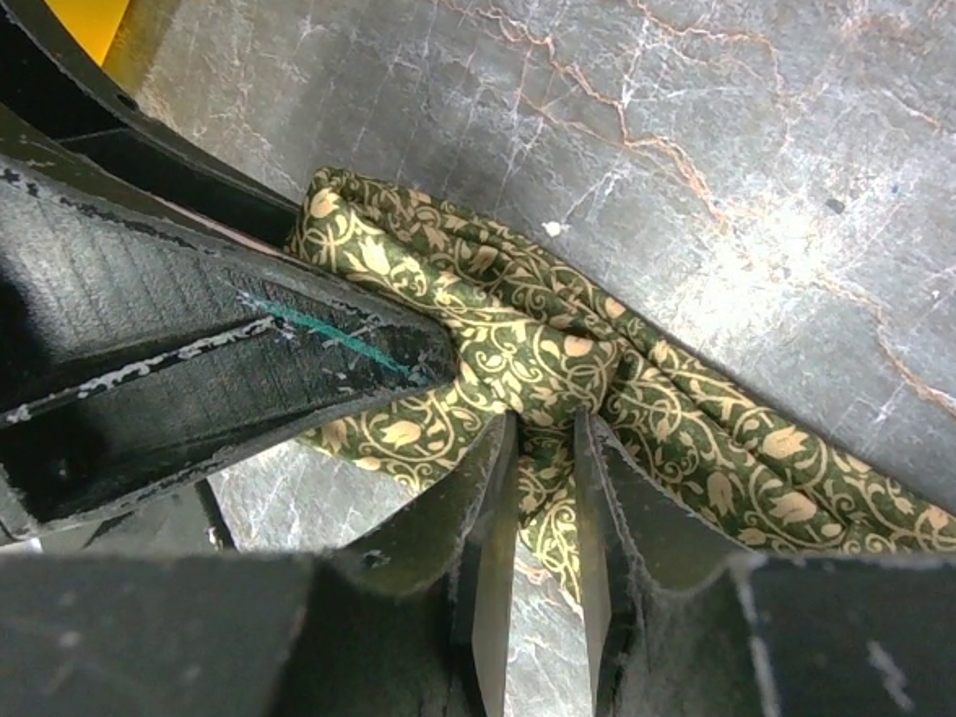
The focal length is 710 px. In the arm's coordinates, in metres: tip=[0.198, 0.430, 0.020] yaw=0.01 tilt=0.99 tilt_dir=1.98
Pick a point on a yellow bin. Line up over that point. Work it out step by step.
Yellow bin: pixel (90, 17)
Where the gripper would land: (546, 427)
Error right in the image ≈ -0.194 m
Error up in the image ≈ 0.135 m
Image right, in the arm's axes = (cos(yaw), sin(yaw)) = (cos(0.01), sin(0.01)) = (1.000, 0.010)
Image up, in the arm's axes = (-sin(yaw), cos(yaw)) = (-0.010, 1.000)
Move = error right × image right + error up × image up = -0.194 × (1.000, 0.010) + 0.135 × (-0.010, 1.000) = (-0.195, 0.133) m
Target = tip + move = (0.198, 0.430) + (-0.195, 0.133) = (0.003, 0.563) m
Distance to move = √((-0.195)² + 0.133²) = 0.236 m
Lined up before moving (within 0.02 m)? 0.236 ≥ 0.02, so no
